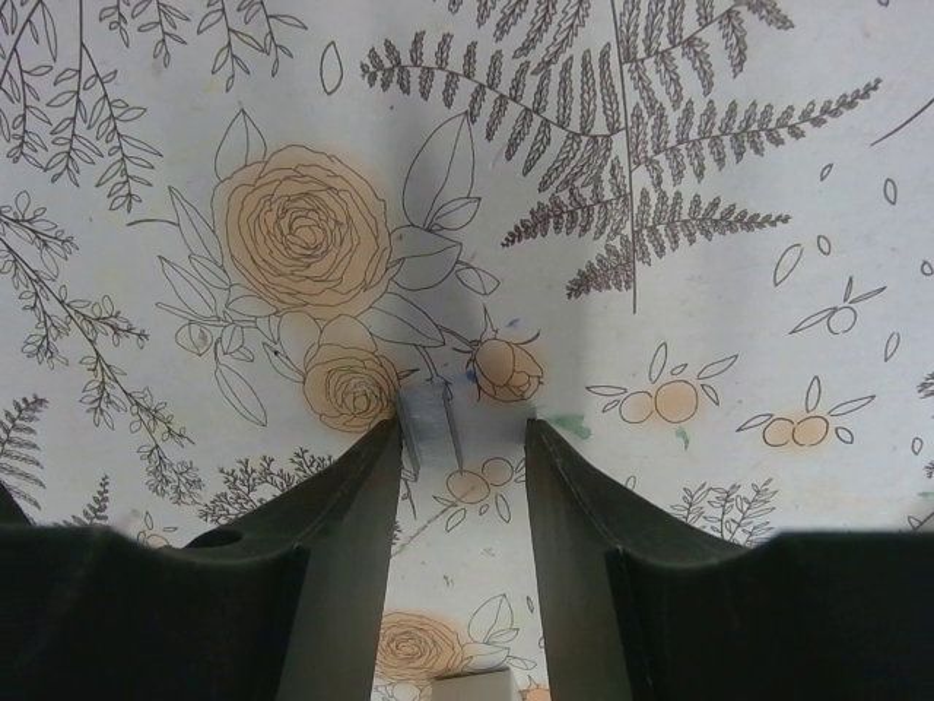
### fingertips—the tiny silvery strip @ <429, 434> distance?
1.0 centimetres

